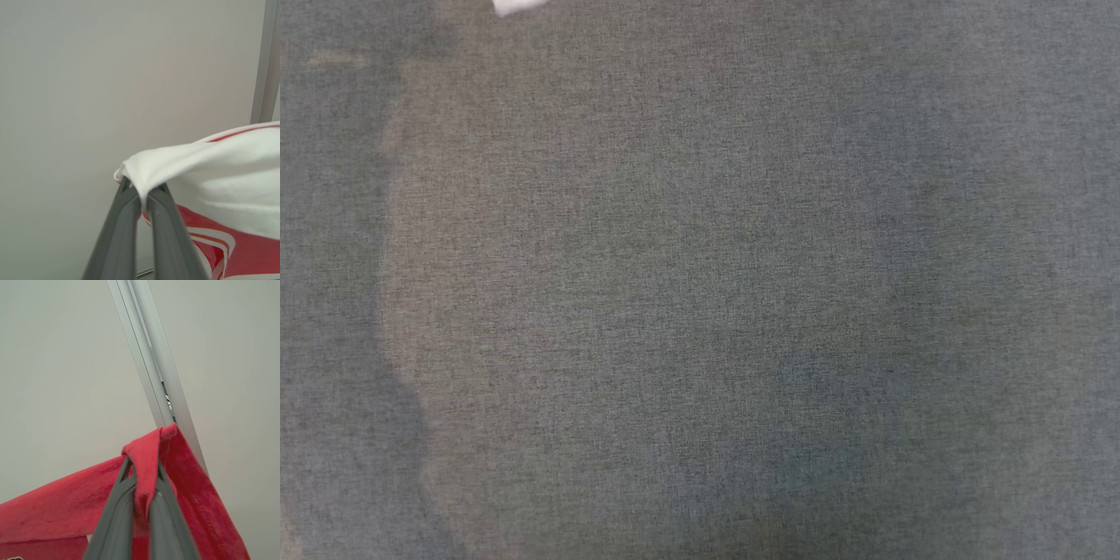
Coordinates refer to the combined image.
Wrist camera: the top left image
Estimate the distance between the camera and the point at (49, 42). I need it in centimetres. Tell me briefly.
That's 26.8 centimetres.

From this vantage point, how far off is the point at (275, 48) (centimetres)? Tell me briefly.
35.5 centimetres, roughly.

Depth of the point at (40, 257) minus depth of the point at (202, 46) (centimetres)? Tell me briefly.
Around 13.5 centimetres, I think.

Of the two, the point at (66, 238) and the point at (15, 167), which one is farther back? Tell me briefly.
That would be the point at (66, 238).

Estimate the camera's range to the point at (231, 45). I need it in centimetres. Tell me briefly.
Depth: 33.1 centimetres.

Taking depth into account, what's the distance between the point at (231, 45) and the point at (49, 42) (centimetres)? Tell me briefly.
Close to 29.8 centimetres.

